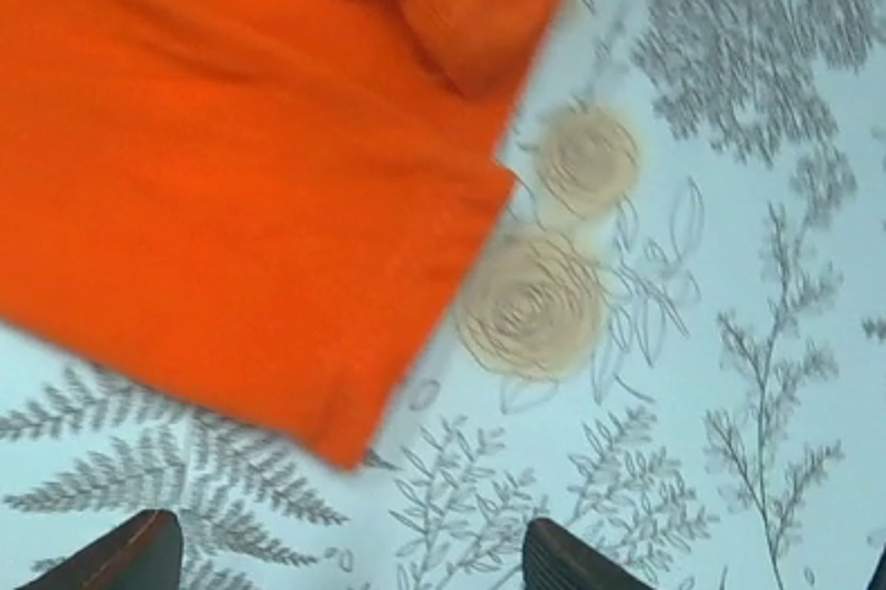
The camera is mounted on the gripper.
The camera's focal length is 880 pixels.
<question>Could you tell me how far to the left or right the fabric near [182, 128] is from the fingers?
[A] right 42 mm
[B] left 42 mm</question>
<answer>B</answer>
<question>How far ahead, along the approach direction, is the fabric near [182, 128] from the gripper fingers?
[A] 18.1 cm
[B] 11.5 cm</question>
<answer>B</answer>
